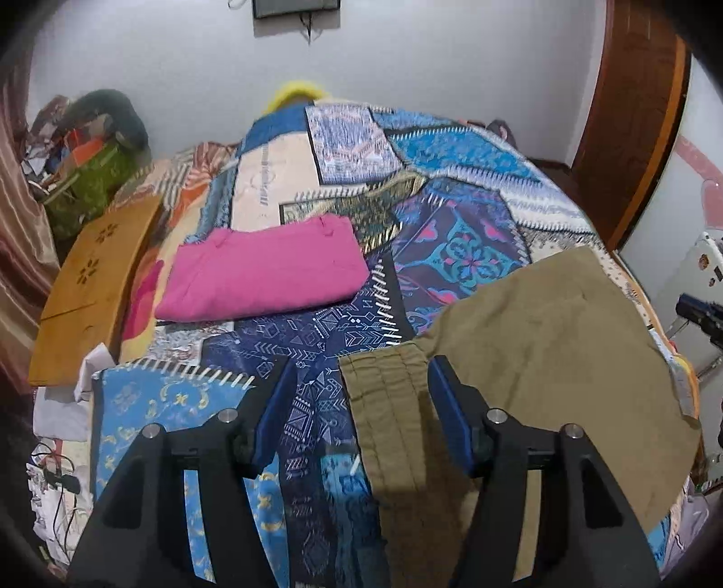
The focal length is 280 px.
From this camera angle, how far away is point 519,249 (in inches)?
12.75

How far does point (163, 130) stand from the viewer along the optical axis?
1028mm

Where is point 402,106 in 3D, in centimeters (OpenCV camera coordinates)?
(22.6, -105.5, 130.7)

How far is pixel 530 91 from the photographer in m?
1.240

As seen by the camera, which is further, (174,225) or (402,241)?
(174,225)

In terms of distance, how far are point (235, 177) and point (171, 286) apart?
308 mm

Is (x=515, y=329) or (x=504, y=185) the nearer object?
(x=515, y=329)

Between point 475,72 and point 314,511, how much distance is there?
1.898 m

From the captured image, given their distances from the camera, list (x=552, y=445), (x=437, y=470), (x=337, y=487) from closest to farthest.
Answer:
(x=552, y=445) → (x=437, y=470) → (x=337, y=487)

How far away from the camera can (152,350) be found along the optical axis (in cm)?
25.4

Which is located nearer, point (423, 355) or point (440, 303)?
point (423, 355)

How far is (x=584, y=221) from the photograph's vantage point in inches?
15.82

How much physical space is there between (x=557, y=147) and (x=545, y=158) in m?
0.162

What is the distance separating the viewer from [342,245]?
0.343 metres

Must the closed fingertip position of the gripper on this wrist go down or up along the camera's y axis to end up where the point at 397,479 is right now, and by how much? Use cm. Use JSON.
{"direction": "down", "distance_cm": 6.6}

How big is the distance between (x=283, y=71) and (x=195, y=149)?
0.696 metres

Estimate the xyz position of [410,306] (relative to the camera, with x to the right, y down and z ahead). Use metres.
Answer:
(0.045, 0.014, 0.257)

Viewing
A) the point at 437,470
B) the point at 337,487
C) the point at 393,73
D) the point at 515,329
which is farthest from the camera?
the point at 393,73

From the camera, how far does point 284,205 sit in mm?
447

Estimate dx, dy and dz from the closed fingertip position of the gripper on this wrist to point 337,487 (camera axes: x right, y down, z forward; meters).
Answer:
(-0.016, 0.090, 0.013)

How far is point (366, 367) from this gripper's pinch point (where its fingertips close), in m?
0.048

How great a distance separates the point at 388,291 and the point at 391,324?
0.041m

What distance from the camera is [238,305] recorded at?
10.88 inches

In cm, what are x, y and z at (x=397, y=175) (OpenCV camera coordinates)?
(6.0, -19.9, 44.4)

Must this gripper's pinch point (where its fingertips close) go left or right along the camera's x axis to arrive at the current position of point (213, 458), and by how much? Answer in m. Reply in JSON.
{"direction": "left", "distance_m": 0.038}

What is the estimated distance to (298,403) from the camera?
201 mm

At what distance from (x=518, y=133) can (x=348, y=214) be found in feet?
6.135
